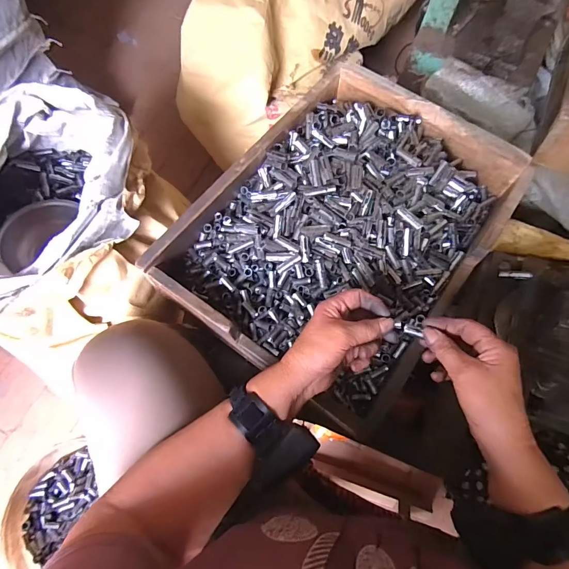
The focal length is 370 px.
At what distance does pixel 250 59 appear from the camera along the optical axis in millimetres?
724

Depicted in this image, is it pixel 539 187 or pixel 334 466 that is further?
pixel 334 466

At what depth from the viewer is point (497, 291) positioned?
1.688 feet

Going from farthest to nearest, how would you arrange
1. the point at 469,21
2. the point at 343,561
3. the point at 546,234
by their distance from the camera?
the point at 469,21 > the point at 546,234 > the point at 343,561

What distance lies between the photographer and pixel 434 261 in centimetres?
52.5

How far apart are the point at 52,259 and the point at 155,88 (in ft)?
2.883

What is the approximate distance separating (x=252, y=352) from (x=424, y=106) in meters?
0.434

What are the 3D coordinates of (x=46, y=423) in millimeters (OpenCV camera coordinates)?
(-524, 305, 824)

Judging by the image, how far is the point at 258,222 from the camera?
51.9 cm

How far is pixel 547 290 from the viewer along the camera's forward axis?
51.0 cm

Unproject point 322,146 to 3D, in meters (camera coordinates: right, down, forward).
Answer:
(0.056, -0.200, 0.541)

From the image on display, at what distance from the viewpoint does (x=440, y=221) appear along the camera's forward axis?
0.529m

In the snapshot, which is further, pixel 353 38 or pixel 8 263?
pixel 353 38

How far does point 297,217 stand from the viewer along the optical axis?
0.516 m

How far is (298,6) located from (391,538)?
91.3 centimetres

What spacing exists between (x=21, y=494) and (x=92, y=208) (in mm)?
481

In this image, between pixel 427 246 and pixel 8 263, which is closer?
pixel 427 246

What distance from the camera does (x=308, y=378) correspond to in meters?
0.383

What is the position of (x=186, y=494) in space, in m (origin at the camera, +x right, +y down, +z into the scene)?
(-0.089, 0.189, 0.337)

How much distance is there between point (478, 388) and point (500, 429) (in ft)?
0.120

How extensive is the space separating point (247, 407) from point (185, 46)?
720mm

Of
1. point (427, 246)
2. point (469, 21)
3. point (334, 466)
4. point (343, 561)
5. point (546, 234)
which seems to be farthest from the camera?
point (334, 466)

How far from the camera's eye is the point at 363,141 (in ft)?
1.762
